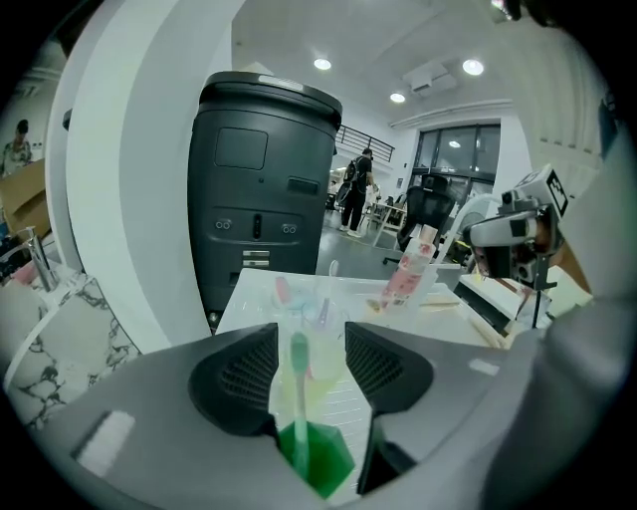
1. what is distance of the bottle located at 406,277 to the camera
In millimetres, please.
304mm
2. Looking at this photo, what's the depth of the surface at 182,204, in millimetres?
322mm
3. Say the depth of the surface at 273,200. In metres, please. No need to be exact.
0.49m
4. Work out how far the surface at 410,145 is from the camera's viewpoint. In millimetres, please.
4708mm
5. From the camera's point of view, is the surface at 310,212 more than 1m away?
No
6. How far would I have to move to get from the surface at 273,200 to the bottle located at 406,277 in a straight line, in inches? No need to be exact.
18in
